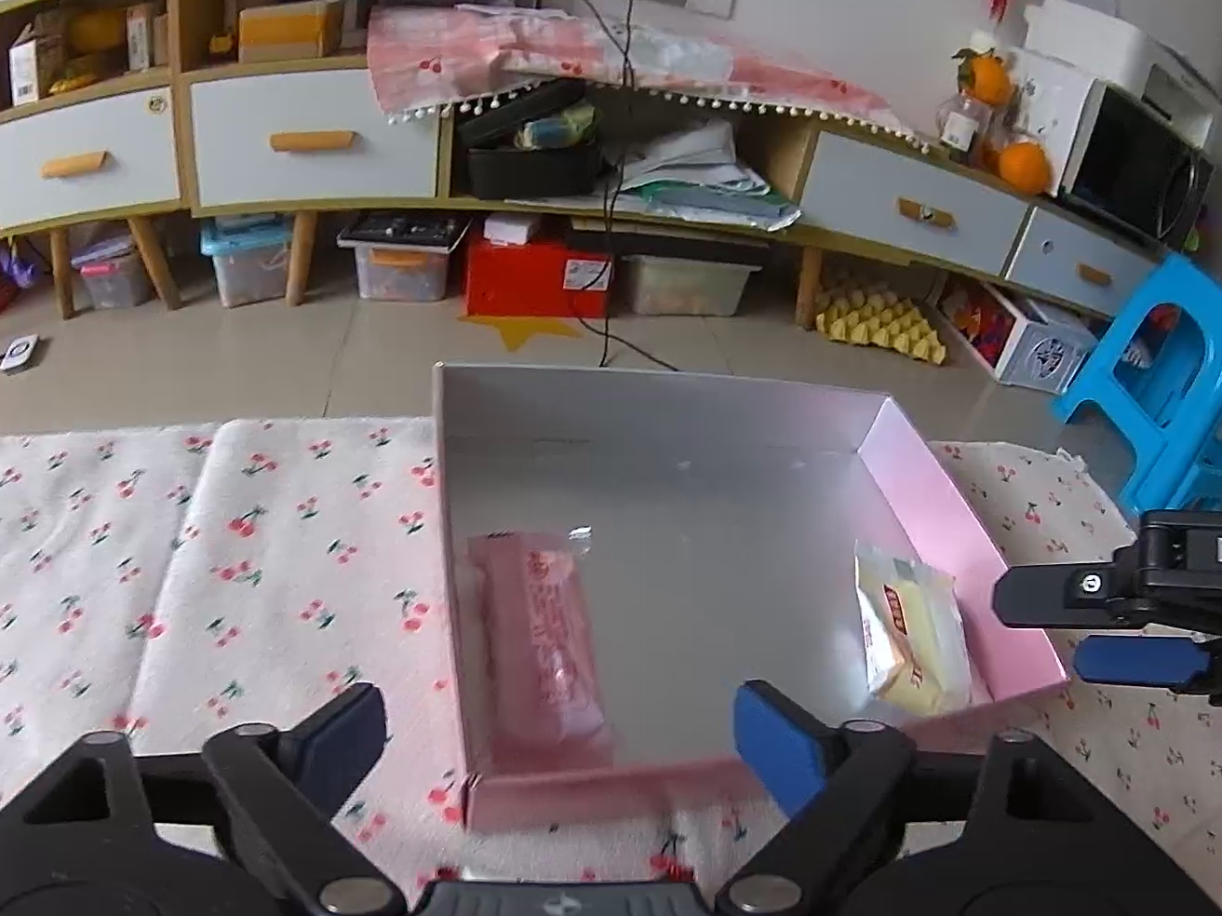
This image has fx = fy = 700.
Confirm or deny: the pink snack packet is wider than 5 centimeters. (yes/no) No
Give the 3D distance separating the pink snack packet located at (546, 694) and the pink box located at (717, 501). Report lengths in cm. 16.1 centimeters
What's the camera's distance to the pink box, in cm? 33.8 centimeters
